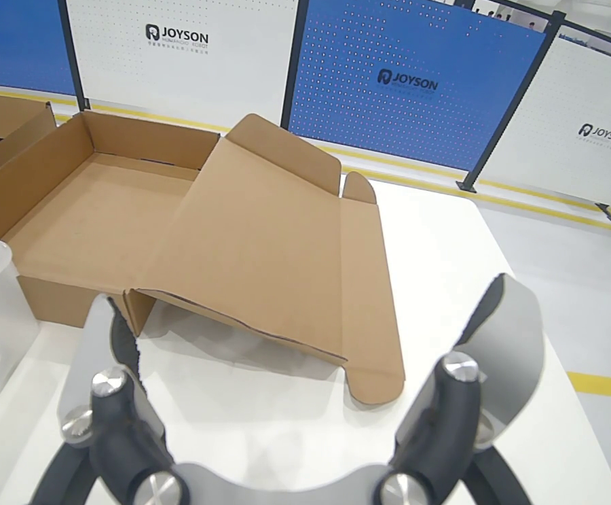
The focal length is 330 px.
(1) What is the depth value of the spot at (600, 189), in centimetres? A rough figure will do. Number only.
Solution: 259
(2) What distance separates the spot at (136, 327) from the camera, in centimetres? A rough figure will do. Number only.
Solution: 28
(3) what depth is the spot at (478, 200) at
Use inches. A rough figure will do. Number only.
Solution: 97
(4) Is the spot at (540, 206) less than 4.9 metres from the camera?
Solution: Yes
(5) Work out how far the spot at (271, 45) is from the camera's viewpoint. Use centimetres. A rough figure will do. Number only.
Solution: 213
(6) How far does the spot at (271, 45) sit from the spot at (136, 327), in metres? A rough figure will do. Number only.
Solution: 2.31
